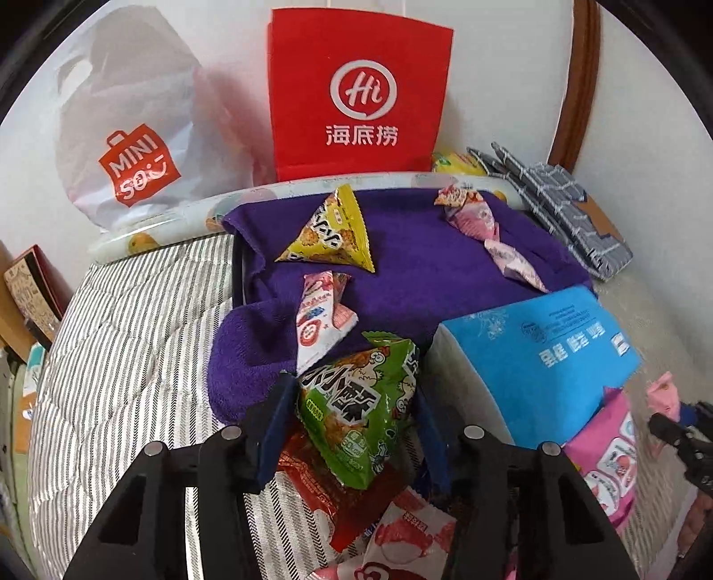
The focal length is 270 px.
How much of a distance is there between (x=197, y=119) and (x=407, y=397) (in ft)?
1.05

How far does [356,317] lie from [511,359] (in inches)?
3.02

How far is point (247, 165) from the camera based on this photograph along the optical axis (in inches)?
12.04

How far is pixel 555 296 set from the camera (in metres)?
0.14

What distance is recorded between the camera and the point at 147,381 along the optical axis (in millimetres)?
156

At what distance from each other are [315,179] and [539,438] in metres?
0.31

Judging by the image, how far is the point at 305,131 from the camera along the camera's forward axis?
0.934 ft

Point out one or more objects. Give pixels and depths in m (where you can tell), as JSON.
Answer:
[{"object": "red paper bag", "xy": [356, 98], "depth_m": 0.264}, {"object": "yellow triangular packet", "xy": [332, 236], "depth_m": 0.211}, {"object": "red packet", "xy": [311, 478], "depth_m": 0.103}, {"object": "green snack packet", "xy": [356, 401], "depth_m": 0.099}, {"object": "white plastic bag", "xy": [133, 147]}, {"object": "white-and-red packet", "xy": [319, 321], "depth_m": 0.128}]

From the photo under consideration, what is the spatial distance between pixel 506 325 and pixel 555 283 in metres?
0.18

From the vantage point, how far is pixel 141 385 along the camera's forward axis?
0.497 ft

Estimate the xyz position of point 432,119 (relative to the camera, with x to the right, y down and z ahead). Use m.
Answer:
(0.110, -0.262, 0.298)

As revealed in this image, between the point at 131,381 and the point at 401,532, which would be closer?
the point at 401,532

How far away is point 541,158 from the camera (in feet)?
1.65

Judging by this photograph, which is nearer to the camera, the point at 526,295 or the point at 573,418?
the point at 573,418

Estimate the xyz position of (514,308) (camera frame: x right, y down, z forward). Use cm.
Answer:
(9.2, -0.1, 13.5)

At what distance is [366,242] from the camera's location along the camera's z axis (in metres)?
0.21

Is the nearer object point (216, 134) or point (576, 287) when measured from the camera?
point (576, 287)

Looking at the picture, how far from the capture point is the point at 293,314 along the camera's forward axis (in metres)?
0.20
